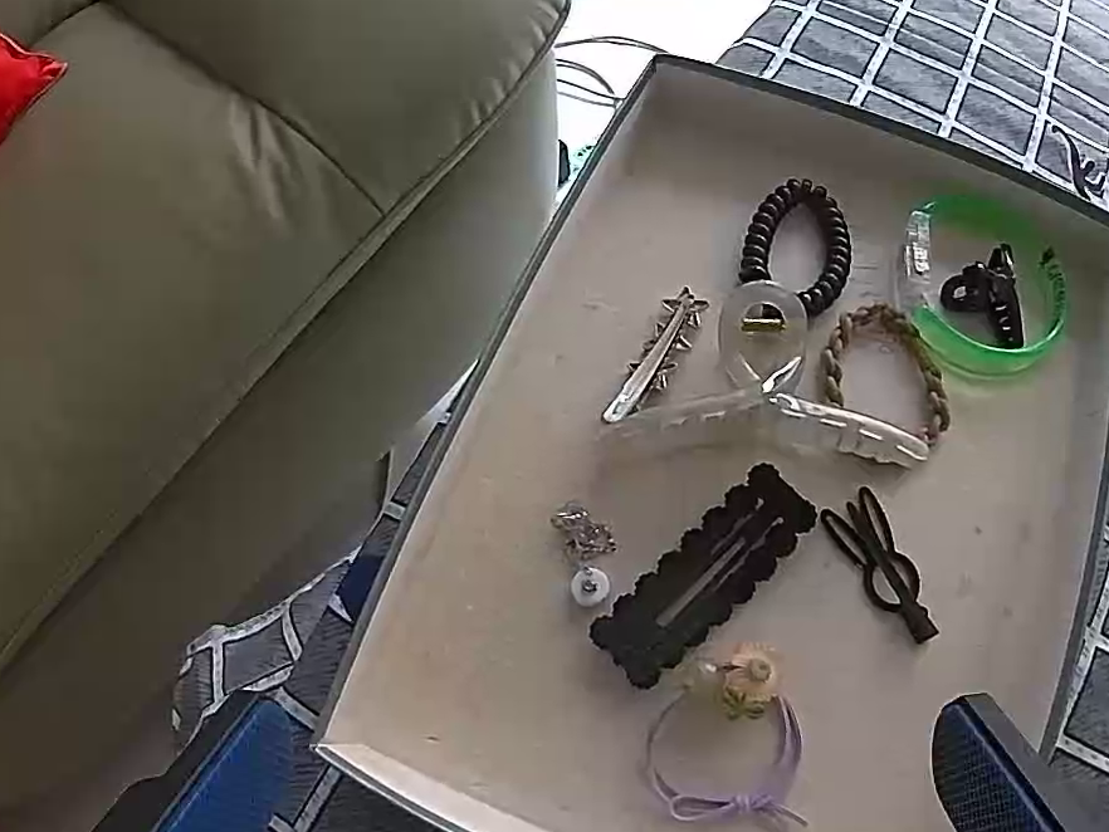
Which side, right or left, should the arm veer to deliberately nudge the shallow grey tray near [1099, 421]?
right

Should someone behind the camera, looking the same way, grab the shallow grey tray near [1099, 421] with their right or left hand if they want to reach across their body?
left

